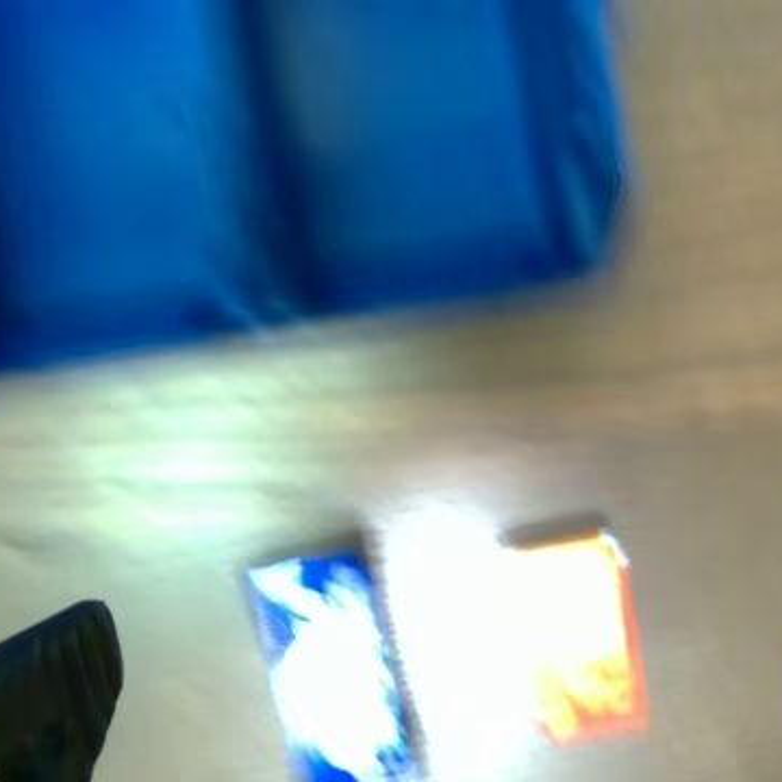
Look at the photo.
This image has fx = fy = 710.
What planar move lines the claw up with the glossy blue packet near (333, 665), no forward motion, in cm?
Left: 5 cm / down: 12 cm
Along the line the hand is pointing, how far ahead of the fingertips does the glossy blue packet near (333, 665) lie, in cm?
11 cm
